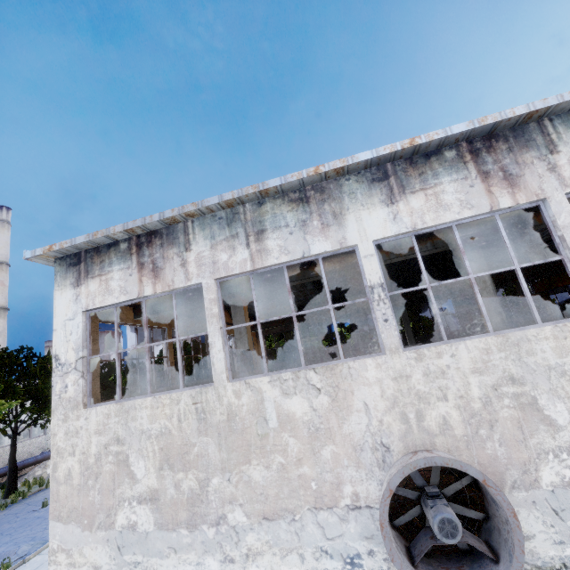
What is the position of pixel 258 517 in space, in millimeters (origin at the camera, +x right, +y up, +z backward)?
(-561, -4973, -6086)

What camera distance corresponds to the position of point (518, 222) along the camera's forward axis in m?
8.89

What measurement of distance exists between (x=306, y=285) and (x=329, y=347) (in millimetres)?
11644

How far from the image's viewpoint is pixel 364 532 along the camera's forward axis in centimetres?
564

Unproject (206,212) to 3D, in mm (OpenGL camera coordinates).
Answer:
(-2157, 1987, -7801)

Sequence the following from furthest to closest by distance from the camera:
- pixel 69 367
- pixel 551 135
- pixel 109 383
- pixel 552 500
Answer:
pixel 109 383 > pixel 69 367 > pixel 551 135 > pixel 552 500

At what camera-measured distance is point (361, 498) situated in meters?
5.77

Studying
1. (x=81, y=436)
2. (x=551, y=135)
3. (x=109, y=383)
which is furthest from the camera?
(x=109, y=383)

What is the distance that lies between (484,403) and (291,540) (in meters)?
4.79

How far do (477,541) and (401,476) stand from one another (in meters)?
1.84

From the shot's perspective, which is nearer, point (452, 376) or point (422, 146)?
point (452, 376)

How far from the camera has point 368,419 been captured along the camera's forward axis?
6.04 m

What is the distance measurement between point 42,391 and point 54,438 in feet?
60.4

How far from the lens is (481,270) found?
8.84 m

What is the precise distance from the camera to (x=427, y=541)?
17.0ft

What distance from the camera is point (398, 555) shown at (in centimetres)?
493

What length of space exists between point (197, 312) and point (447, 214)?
13343mm

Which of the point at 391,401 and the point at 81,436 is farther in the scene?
the point at 81,436

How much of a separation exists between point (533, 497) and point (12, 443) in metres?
29.5

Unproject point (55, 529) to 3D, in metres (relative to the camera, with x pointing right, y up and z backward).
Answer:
(-5.61, -5.98, -6.98)

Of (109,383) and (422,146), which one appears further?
(109,383)

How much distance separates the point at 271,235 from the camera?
7391 millimetres

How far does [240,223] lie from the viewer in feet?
25.1
